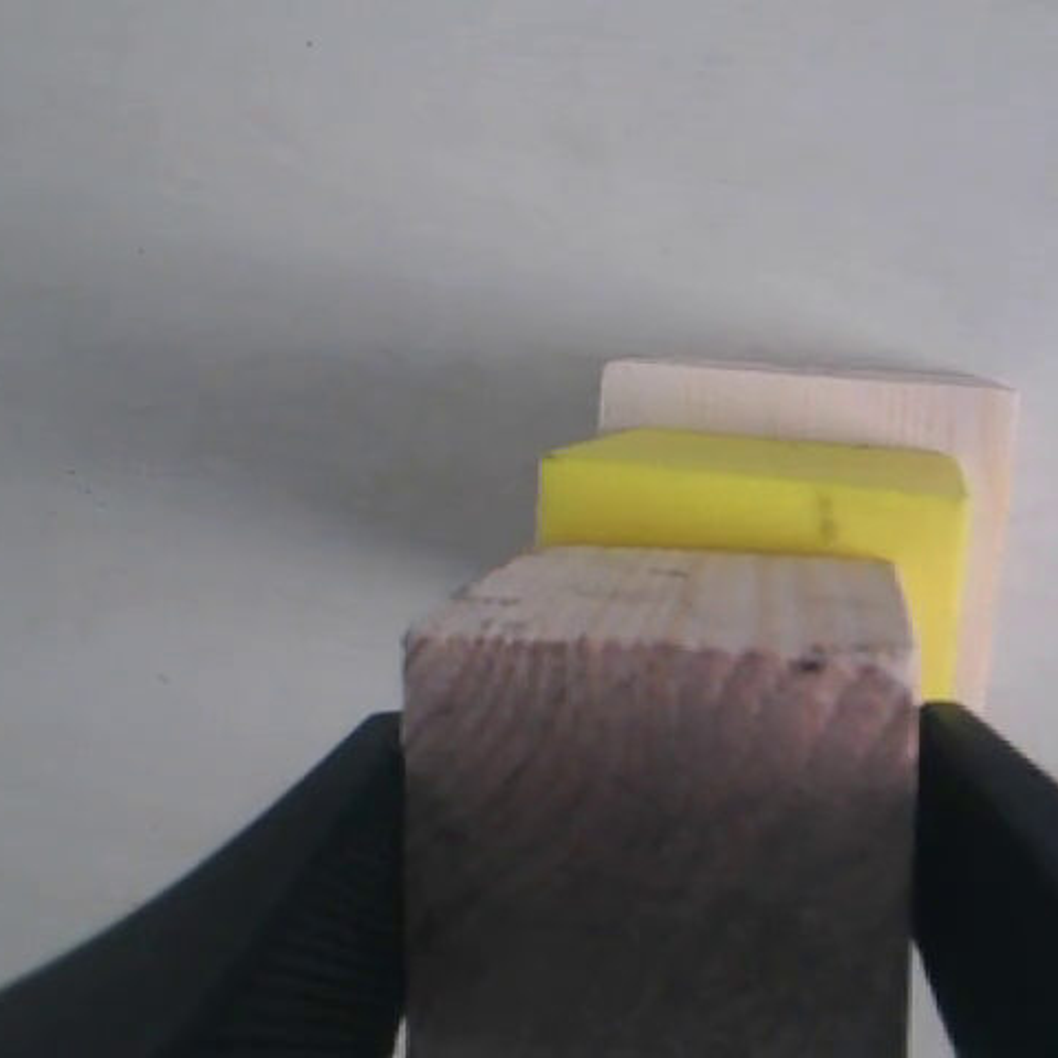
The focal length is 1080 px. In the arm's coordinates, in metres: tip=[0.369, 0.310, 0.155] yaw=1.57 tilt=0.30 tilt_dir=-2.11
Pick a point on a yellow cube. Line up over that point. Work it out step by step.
Yellow cube: pixel (679, 490)
Spot straight below the gripper: (666, 792)
Error right in the image ≈ -0.007 m
Error up in the image ≈ 0.026 m
Image right, in the arm's axes = (cos(yaw), sin(yaw)) = (cos(1.57), sin(1.57)) = (0.001, 1.000)
Image up, in the arm's axes = (-sin(yaw), cos(yaw)) = (-1.000, 0.001)
Move = error right × image right + error up × image up = -0.007 × (0.001, 1.000) + 0.026 × (-1.000, 0.001) = (-0.026, -0.007) m
New position = tip + move = (0.369, 0.310) + (-0.026, -0.007) = (0.343, 0.303) m
Length of the move = √((-0.026)² + (-0.007)²) = 0.027 m
Lined up before the move (within 0.02 m)? 0.027 ≥ 0.02, so no
